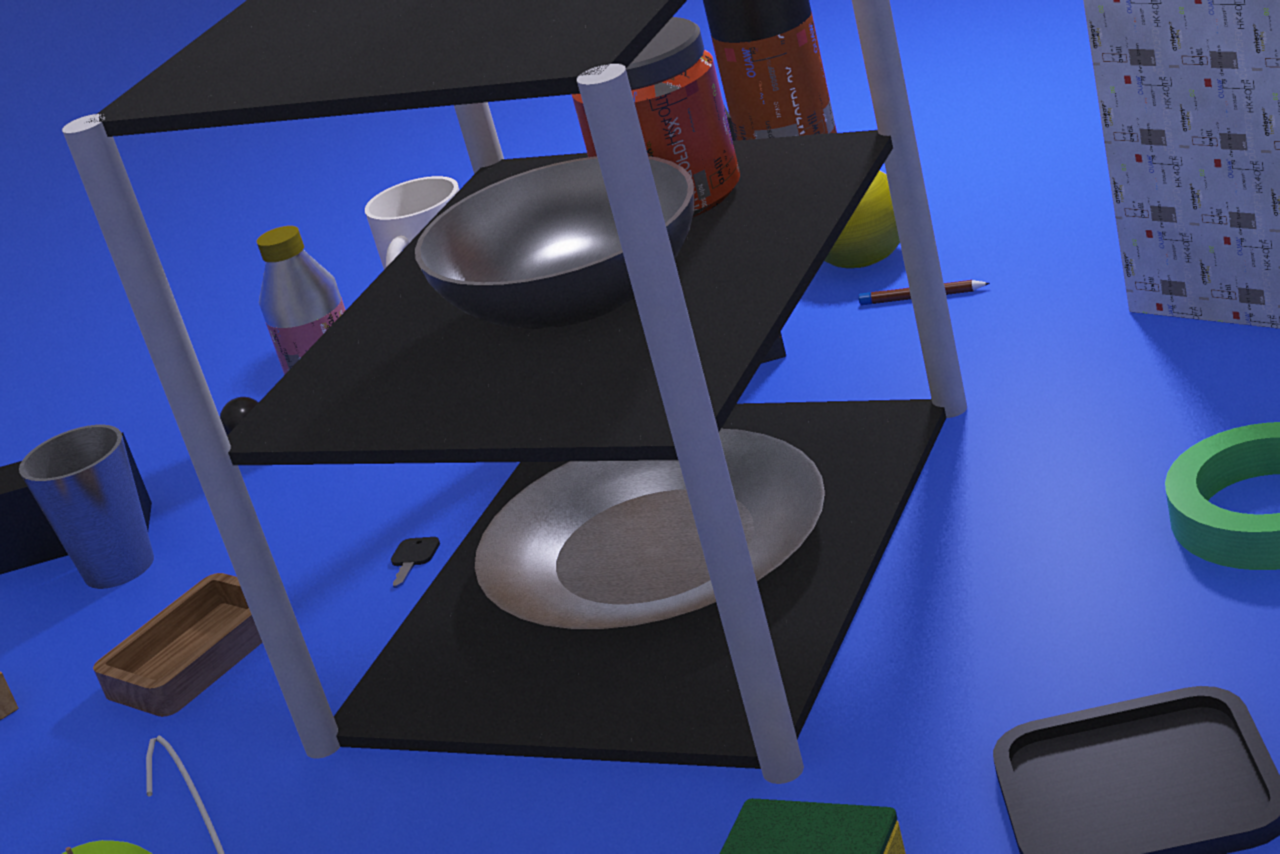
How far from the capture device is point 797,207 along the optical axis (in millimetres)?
1199

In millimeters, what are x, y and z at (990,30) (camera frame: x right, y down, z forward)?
(306, -346, 1905)

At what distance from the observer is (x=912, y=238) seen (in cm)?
128.6

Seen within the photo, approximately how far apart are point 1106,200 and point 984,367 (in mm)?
238

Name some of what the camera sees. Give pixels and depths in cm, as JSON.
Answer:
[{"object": "tray", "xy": [1141, 778], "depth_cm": 101.0}, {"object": "plate", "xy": [638, 535], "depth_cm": 128.7}]

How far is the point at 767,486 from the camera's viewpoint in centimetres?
128.8

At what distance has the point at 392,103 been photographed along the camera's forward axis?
3.130 ft

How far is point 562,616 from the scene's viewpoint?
1210 millimetres

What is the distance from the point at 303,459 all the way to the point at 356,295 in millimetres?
658

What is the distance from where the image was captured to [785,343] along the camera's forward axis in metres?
1.48

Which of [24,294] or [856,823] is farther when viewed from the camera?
[24,294]

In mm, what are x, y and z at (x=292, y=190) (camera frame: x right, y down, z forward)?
(-315, -214, 1975)

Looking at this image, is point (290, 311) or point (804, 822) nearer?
point (804, 822)

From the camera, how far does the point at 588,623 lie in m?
1.19

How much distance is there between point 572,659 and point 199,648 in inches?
9.24

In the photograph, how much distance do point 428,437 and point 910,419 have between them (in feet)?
1.26

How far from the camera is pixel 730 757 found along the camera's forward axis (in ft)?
3.58

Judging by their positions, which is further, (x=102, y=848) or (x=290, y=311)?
(x=290, y=311)
